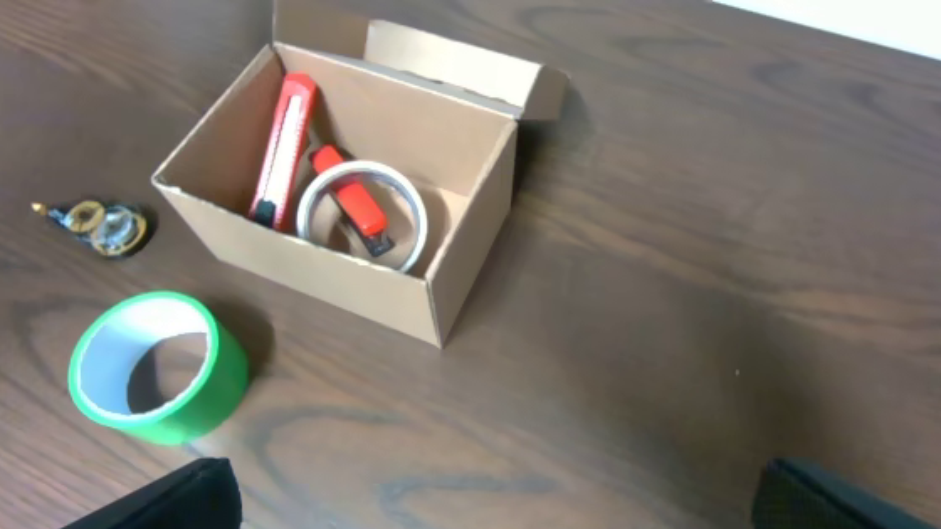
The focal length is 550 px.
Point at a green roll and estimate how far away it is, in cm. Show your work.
Position in the image: (158, 316)
Edge pixels: (101, 317), (213, 428)
Span in pixels = √((213 − 101)² + (428 − 317)²) = 158 px
Actual span ≈ 10.0 cm
Depth = focal length × actual span / span in pixels = 550 × 10.0 / 158 = 34.8 cm
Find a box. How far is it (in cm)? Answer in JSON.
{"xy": [424, 101], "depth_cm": 38.0}
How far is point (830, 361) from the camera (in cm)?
39.0
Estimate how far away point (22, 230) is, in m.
0.432
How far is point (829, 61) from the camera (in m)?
0.534
